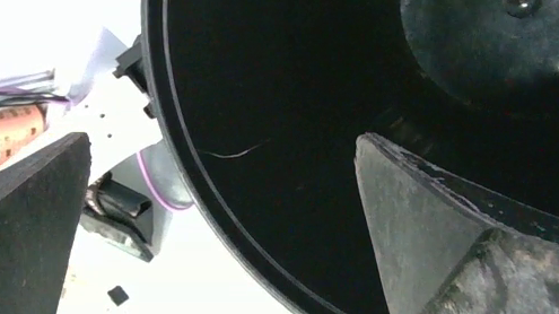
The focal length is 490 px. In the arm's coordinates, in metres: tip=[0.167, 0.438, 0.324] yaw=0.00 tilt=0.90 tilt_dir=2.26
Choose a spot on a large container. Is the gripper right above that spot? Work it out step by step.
Large container: at (507, 57)
Going straight down, the gripper lands at: (462, 43)
Error right in the image ≈ 0.029 m
Error up in the image ≈ -0.009 m
Image right, in the arm's axes = (cos(yaw), sin(yaw)) = (cos(0.00), sin(0.00)) = (1.000, 0.000)
Image up, in the arm's axes = (-sin(yaw), cos(yaw)) = (0.000, 1.000)
Move = error right · image right + error up · image up = 0.029 · (1.000, 0.000) + (-0.009) · (0.000, 1.000) = (0.029, -0.009) m
New position = tip + move = (0.167, 0.438) + (0.029, -0.009) = (0.196, 0.429) m
Distance to move = √(0.029² + (-0.009)²) = 0.030 m
Lined up (within 0.02 m)? 0.030 ≥ 0.02, so no
